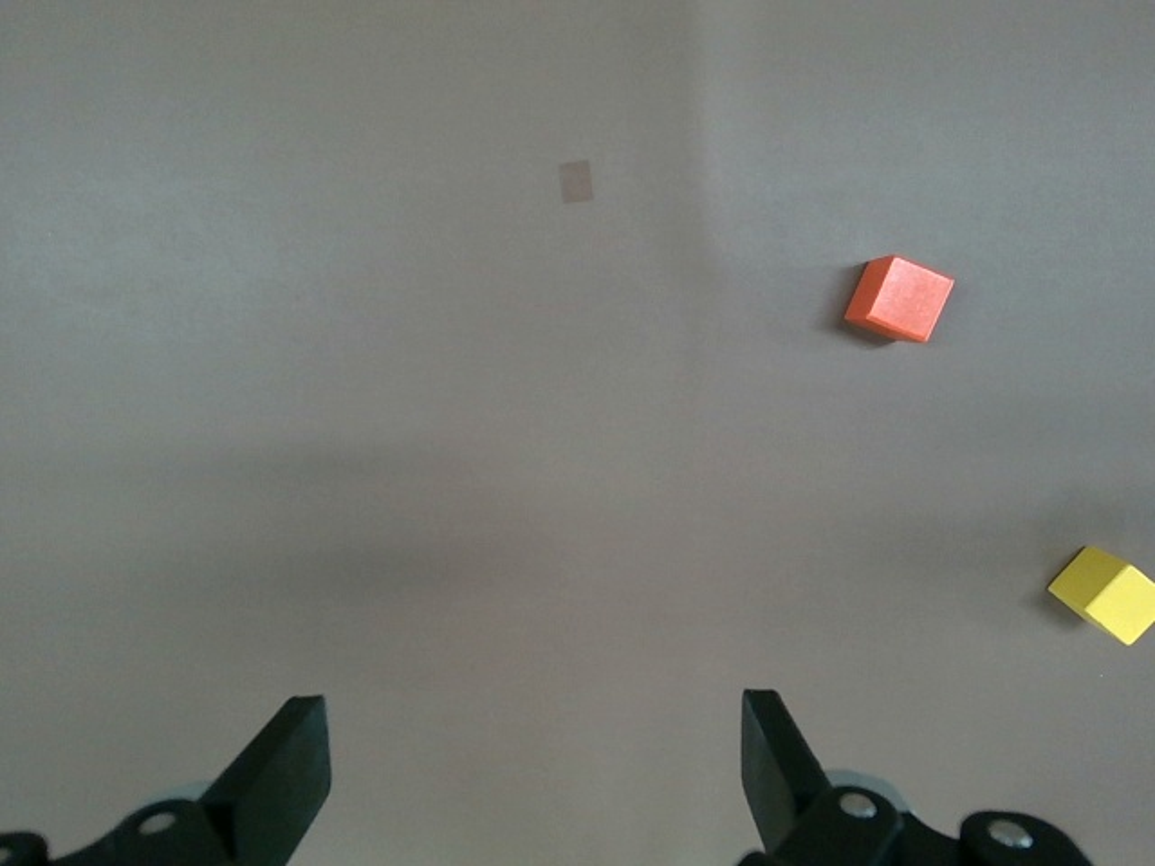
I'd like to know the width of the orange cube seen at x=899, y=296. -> Best guess: 6 cm.
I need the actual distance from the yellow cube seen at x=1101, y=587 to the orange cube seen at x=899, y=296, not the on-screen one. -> Roughly 28 cm in a straight line.
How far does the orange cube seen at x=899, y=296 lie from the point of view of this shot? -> Looks like 50 cm.
